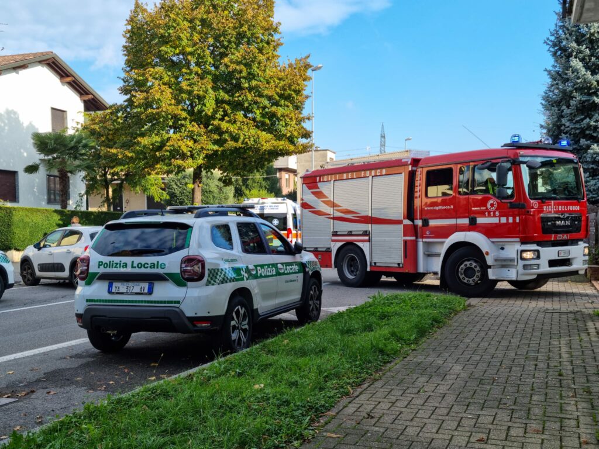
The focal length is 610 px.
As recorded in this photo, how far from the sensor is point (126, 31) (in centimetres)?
2788

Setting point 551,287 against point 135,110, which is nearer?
point 551,287

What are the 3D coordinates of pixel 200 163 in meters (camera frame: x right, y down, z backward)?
(-4.41, -2.72, -26.91)

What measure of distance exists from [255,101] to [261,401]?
2393cm

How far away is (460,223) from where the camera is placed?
12195 mm

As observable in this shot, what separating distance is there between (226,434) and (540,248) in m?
9.15

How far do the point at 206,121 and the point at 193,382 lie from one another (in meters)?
23.4

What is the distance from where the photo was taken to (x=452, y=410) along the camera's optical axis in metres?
4.44

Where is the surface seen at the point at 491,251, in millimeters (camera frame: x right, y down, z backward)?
(3713, 526, -11695)

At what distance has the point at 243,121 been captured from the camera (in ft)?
89.4

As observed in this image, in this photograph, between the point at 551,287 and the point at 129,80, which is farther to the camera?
the point at 129,80

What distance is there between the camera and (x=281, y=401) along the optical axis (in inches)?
179

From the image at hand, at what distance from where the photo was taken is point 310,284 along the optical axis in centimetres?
915

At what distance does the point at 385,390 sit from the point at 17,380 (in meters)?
3.77

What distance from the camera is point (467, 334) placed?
752cm

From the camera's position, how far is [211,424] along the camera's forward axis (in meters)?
4.02

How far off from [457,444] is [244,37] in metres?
26.5

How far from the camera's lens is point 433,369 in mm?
5664

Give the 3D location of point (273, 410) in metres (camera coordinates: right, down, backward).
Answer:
(-0.19, 1.33, -4.34)

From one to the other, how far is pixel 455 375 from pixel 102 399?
9.99 feet

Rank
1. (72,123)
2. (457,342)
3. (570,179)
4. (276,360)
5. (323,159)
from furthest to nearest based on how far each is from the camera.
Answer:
1. (323,159)
2. (72,123)
3. (570,179)
4. (457,342)
5. (276,360)

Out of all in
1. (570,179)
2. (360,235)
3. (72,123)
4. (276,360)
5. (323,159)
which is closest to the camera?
(276,360)

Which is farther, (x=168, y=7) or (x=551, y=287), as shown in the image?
(x=168, y=7)
